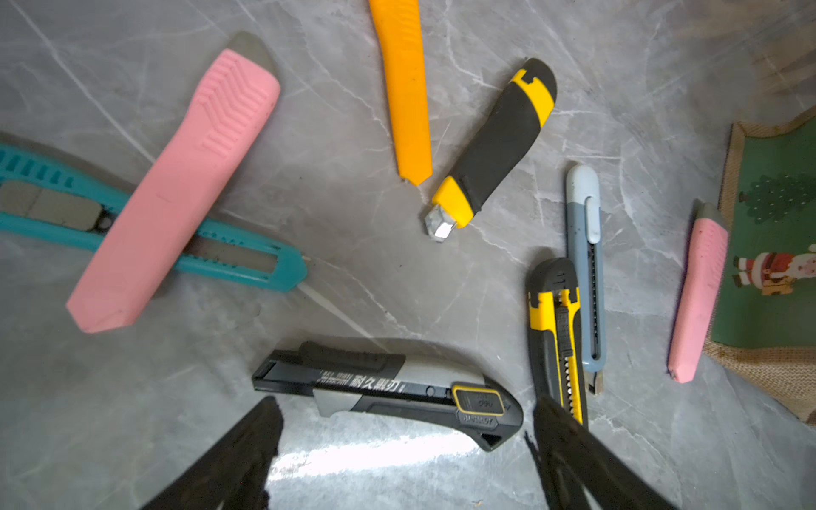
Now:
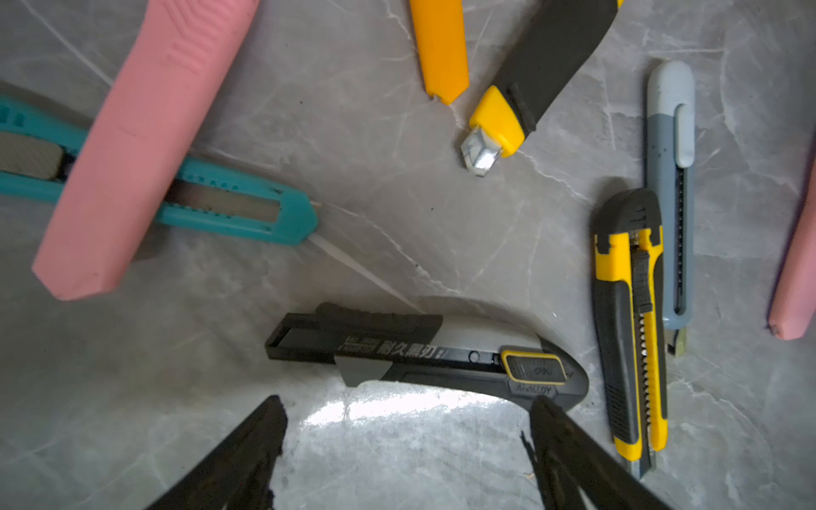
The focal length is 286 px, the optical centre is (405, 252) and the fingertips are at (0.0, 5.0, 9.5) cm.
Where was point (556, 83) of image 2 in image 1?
[497, 176]
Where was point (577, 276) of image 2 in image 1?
[516, 325]
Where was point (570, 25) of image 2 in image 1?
[507, 137]
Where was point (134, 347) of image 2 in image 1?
[132, 377]
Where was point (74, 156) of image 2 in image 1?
[112, 213]
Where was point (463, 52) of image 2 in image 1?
[428, 149]
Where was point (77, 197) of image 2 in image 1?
[113, 247]
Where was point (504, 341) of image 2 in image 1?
[455, 378]
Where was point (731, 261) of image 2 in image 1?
[636, 316]
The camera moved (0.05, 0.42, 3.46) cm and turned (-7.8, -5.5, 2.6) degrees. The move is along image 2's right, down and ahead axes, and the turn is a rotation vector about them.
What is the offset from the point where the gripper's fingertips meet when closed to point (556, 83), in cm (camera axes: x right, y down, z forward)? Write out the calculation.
In image 1: (497, 176)
Lens distortion: small
With the camera's turn undone = (497, 176) rotated by (7.8, 5.5, -2.6) degrees = (529, 123)
Shift in y = 123 - 83 = 40 px
Pixels from centre = 123 - 252 = -129 px
Depth = (focal length * move down - pixels from centre * move ahead) / shift = (286 * 0.42 - (-129) * 3.46) / 40 = (120.12 - (-446.34)) / 40 = 566.46 / 40 = 14.2 cm
Right of the camera ~ 7.5 cm
Down from the camera ~ -7.9 cm
From the fingertips = (right, down, depth) - fingertips = (7.5, -7.9, 14.2) - (0.0, 5.0, 9.5) = (7.5, -12.9, 4.7) cm
If I closed now, would that point be between the fingertips? no
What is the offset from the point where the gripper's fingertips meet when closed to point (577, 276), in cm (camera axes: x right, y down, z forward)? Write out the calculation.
In image 1: (516, 325)
Lens distortion: small
With the camera's turn undone = (516, 325) rotated by (7.8, 5.5, -2.6) degrees = (548, 281)
Shift in x = 548 - 577 = -29 px
Pixels from centre = 548 - 405 = 143 px
Depth = (focal length * move right - pixels from centre * move ahead) / shift = (286 * 0.05 - 143 * 3.46) / (-29) = (14.3 - 494.78) / (-29) = -480.48 / (-29) = 16.6 cm
Right of the camera = (x - centre x) * depth / focal length = (577 - 405) * 16.6 / 286 = 10.0 cm
Down from the camera = (y - centre y) * depth / focal length = (276 - 252) * 16.6 / 286 = 1.4 cm
From the fingertips = (right, down, depth) - fingertips = (10.0, 1.4, 16.6) - (0.0, 5.0, 9.5) = (10.0, -3.6, 7.1) cm
If I closed now, would that point be between the fingertips? no
